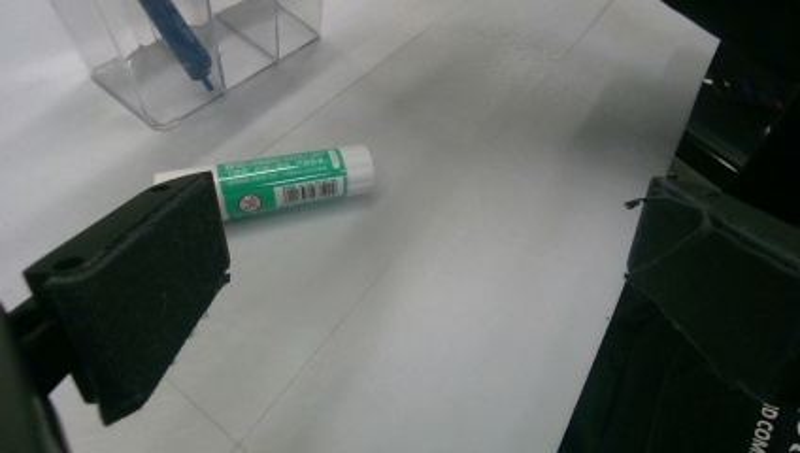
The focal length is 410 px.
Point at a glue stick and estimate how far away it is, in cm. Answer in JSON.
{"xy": [265, 184], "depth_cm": 18.4}
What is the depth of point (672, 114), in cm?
32.0
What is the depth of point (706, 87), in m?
0.77
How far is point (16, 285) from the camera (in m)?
0.16
